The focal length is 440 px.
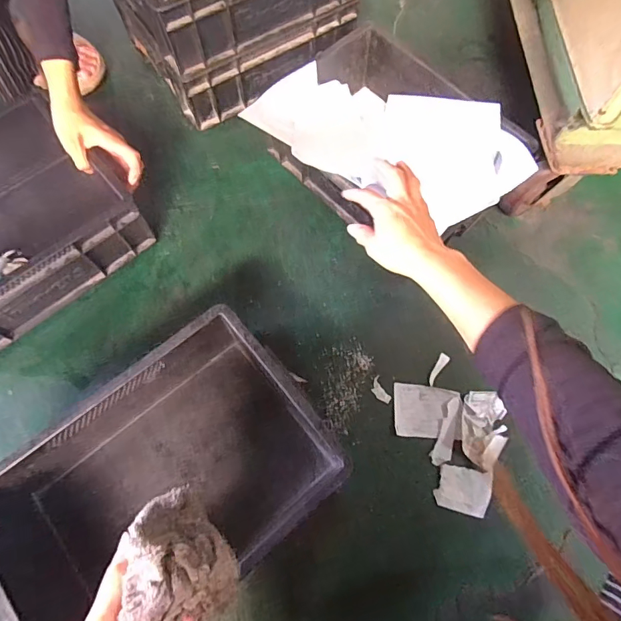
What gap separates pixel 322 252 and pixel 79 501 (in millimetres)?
453

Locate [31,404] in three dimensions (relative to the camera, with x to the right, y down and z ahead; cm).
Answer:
(-37.0, 12.4, 61.4)

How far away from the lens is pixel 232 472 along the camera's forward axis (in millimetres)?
575

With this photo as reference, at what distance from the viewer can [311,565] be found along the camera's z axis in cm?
54.6

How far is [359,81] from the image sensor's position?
759 millimetres

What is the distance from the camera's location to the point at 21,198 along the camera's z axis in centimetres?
72.2

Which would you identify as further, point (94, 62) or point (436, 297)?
point (94, 62)

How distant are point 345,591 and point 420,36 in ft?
3.18

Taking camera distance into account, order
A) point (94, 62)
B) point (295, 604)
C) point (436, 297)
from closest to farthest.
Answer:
point (436, 297)
point (295, 604)
point (94, 62)

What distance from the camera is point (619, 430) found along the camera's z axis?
0.827ft

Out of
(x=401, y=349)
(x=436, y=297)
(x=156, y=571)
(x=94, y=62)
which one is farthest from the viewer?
(x=94, y=62)

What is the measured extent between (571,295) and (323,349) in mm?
394

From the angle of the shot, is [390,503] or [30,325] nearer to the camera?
[390,503]

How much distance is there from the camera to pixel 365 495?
1.865ft

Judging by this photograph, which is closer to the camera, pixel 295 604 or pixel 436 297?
pixel 436 297

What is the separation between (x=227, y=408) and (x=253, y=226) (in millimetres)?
283

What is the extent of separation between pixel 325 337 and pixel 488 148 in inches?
14.89

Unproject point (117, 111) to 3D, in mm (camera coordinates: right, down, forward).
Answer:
(-339, -353, 785)

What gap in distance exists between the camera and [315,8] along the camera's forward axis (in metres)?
0.68

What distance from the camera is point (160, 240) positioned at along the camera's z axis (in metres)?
0.69

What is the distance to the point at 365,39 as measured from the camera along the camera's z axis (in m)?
0.69

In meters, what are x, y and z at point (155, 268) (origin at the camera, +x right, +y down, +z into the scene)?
(-0.234, -0.065, 0.679)

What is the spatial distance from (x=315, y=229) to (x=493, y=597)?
21.49 inches
